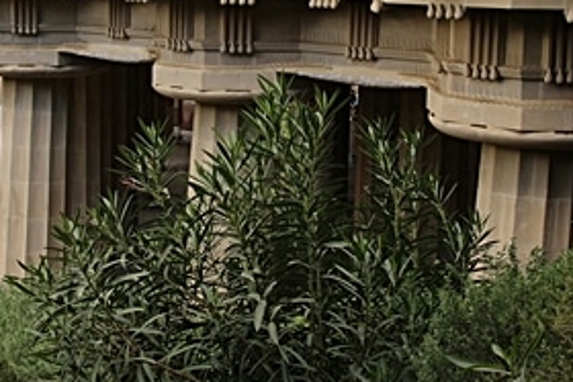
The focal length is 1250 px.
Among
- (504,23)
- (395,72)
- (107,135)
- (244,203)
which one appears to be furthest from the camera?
(107,135)

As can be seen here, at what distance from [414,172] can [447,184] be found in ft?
23.8

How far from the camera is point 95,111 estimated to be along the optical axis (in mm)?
16961

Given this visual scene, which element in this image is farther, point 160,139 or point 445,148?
point 445,148

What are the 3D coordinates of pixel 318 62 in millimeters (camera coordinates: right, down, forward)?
(297, -1208, 11695)

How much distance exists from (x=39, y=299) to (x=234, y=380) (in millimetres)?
1181

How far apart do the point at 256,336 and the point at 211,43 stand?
544 cm

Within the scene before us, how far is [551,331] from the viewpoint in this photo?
21.7 feet

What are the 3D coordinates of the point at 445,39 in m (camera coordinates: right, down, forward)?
(1.25, -1.20, 9.88)

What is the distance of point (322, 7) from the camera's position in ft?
36.2

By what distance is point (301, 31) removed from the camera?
11.8 meters

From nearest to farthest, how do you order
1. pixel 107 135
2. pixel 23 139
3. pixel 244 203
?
pixel 244 203 → pixel 23 139 → pixel 107 135

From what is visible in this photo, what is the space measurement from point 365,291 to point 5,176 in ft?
28.1

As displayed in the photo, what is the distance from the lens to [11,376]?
8.75 metres

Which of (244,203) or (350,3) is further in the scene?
(350,3)

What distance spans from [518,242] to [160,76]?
4.34 meters

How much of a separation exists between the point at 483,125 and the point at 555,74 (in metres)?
0.65

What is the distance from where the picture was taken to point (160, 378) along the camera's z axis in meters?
6.95

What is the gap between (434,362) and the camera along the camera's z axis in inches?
263

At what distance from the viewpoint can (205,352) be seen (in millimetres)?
6913

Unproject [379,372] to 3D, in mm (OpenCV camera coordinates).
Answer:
(504, 988, 6902)

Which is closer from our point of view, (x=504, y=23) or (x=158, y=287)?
(x=158, y=287)

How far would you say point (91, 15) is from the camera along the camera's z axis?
14.1 m
